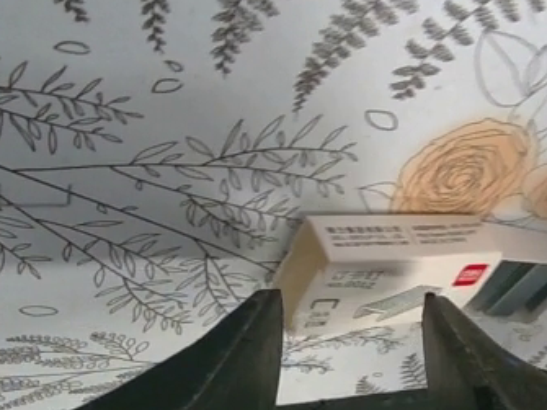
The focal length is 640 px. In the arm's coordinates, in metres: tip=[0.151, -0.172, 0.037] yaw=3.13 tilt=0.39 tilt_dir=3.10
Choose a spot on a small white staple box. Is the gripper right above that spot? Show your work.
Small white staple box: pixel (355, 271)
Going straight down, the gripper lands at: (341, 284)
Error right in the image ≈ 0.003 m
Error up in the image ≈ 0.004 m
Image right, in the arm's axes = (cos(yaw), sin(yaw)) = (cos(3.13), sin(3.13)) = (-1.000, 0.012)
Image up, in the arm's axes = (-sin(yaw), cos(yaw)) = (-0.012, -1.000)
Move = error right · image right + error up · image up = 0.003 · (-1.000, 0.012) + 0.004 · (-0.012, -1.000) = (-0.003, -0.004) m
Goal = tip + move = (0.151, -0.172) + (-0.003, -0.004) = (0.148, -0.176) m
Length of the move = √((-0.003)² + (-0.004)²) = 0.005 m
Lined up (within 0.02 m)? 0.005 < 0.02, so yes
